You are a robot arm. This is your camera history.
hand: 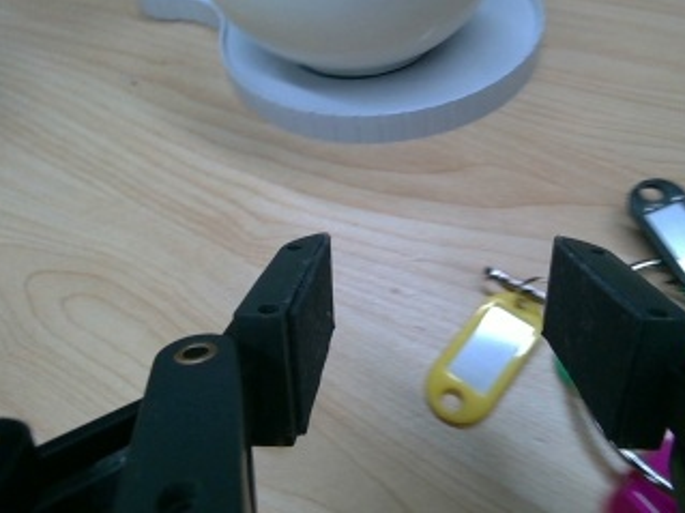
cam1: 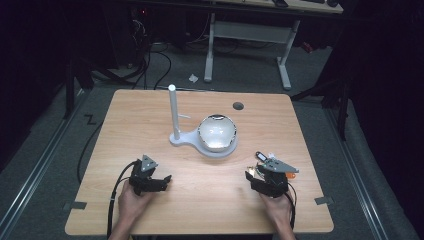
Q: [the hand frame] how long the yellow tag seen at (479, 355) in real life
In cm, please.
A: 5.1 cm
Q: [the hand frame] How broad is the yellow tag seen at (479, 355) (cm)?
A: 2.2 cm
